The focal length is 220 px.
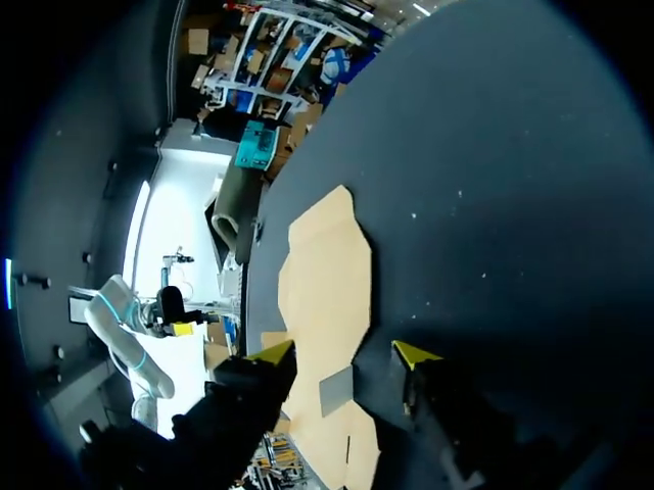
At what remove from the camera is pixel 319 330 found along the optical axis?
0.247 m

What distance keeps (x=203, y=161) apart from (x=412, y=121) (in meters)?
3.905

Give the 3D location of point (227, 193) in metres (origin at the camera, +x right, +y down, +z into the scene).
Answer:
(-1.083, -0.649, 1.760)

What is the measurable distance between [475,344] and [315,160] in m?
0.351

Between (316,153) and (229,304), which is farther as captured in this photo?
(229,304)

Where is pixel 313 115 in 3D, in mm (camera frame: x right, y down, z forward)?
(-247, -1279, 1553)

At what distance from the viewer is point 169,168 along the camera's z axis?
248.0 cm

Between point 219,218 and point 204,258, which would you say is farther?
point 204,258

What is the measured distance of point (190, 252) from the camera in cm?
264.1

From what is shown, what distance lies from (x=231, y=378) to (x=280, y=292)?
1.124 feet

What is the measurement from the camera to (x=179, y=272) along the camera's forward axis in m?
1.546

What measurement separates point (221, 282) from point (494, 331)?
1752 millimetres

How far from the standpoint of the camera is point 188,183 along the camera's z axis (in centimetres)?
266.6

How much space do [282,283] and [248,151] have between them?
5.794 ft

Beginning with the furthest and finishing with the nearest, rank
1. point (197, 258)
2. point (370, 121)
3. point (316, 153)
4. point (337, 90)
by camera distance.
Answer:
point (197, 258), point (337, 90), point (316, 153), point (370, 121)

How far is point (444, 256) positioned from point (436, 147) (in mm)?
81

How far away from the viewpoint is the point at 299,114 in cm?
157.4

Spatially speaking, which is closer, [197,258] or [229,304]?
[229,304]

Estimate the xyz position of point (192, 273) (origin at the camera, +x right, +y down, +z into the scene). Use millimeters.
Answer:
(-2204, 169, 2624)

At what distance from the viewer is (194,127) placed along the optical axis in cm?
245.2

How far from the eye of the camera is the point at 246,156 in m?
1.685

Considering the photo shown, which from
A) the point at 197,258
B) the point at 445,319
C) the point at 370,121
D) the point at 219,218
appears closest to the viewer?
the point at 445,319

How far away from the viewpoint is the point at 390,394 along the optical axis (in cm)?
13.8
